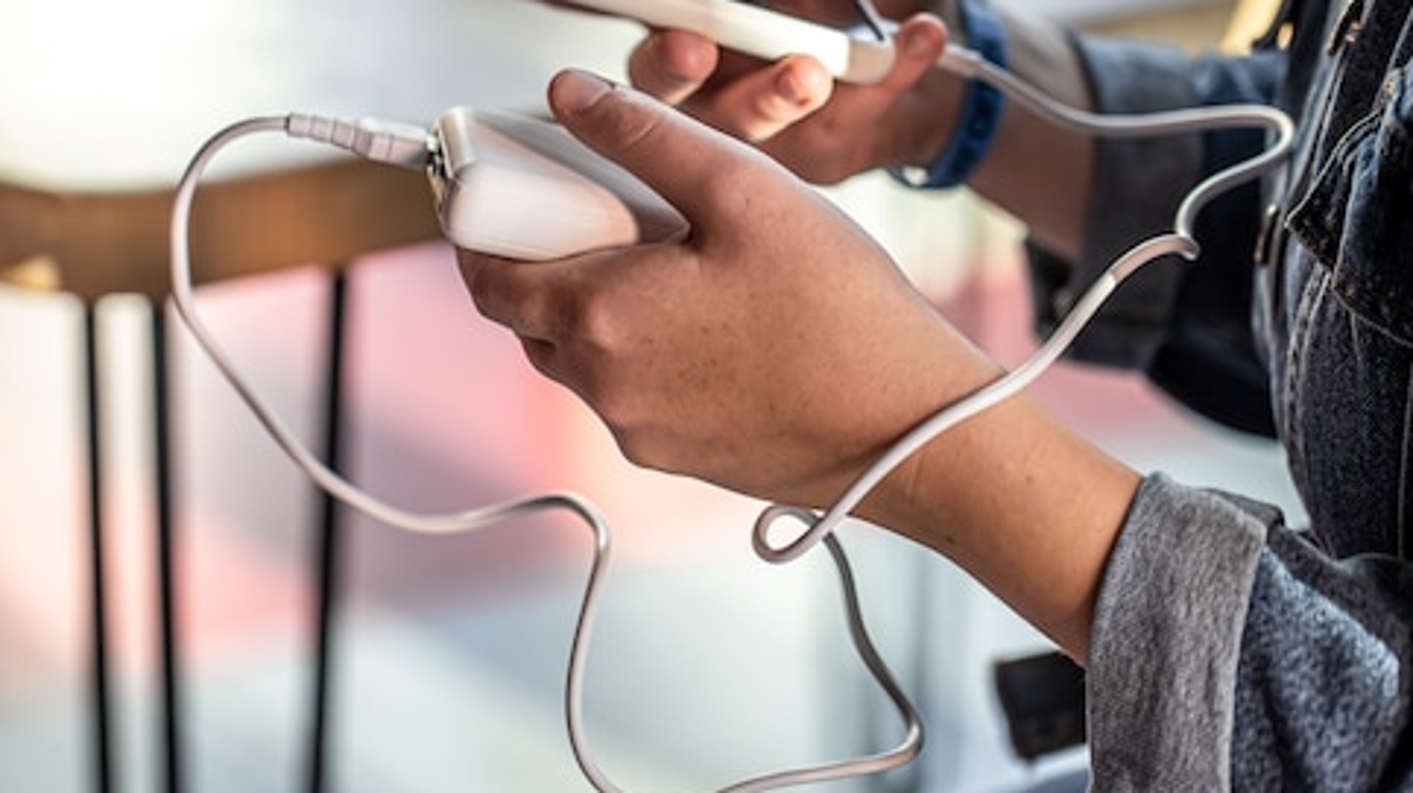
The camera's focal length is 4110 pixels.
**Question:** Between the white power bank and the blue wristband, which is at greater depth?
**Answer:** the blue wristband

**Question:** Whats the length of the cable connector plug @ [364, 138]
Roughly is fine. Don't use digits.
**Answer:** three centimetres

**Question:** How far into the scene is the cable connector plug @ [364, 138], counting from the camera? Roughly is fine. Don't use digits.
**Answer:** ninety centimetres

